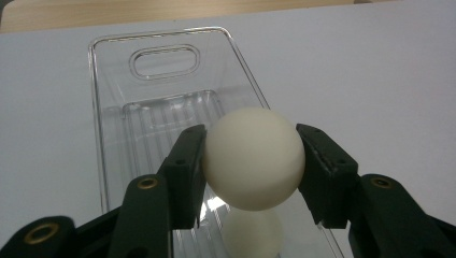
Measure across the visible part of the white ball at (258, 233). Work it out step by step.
True span: about 4.5 cm
Opposite edges: (222, 233), (282, 233)
Span in the image = 282 - 222 = 60 px
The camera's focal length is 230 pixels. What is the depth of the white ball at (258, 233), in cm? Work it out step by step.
Depth = focal length * true span / span in the image = 230 * 4.5 / 60 = 17.2 cm
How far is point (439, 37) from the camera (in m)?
0.360
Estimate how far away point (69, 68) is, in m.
0.232
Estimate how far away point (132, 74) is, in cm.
19.3
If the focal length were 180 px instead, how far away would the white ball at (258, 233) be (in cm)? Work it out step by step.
Depth = focal length * true span / span in the image = 180 * 4.5 / 60 = 13.5 cm
